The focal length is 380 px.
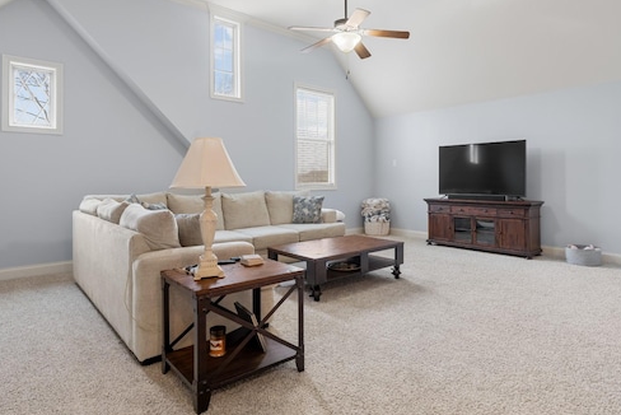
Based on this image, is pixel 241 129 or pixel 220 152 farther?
pixel 241 129

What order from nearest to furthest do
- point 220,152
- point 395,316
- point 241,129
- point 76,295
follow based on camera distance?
1. point 220,152
2. point 395,316
3. point 76,295
4. point 241,129

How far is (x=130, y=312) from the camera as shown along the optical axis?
2.39 meters

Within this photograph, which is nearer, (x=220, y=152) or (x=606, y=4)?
(x=220, y=152)

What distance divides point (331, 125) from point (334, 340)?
4.89 m

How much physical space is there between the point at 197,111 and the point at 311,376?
4084 mm

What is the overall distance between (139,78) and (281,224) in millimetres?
2530

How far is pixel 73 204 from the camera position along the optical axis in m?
4.61

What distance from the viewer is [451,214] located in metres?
5.79

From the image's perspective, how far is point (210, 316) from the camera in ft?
8.16

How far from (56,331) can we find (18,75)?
120 inches

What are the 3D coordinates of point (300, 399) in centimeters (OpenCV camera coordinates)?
(-4, 94, 195)

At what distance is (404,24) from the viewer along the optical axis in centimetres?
531

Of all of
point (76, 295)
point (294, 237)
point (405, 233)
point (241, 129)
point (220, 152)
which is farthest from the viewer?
point (405, 233)

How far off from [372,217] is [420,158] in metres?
1.38

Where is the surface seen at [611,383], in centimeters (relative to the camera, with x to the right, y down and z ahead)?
(160, 93, 199)

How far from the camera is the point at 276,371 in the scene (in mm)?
2233

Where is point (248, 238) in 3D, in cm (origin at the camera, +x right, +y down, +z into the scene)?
(-66, 33, 422)

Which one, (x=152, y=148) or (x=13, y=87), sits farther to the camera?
(x=152, y=148)

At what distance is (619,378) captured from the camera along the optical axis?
6.68ft

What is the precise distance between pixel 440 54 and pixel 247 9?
291cm

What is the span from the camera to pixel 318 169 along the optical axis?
6.78 metres

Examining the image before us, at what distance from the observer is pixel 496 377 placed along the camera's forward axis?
2084 millimetres
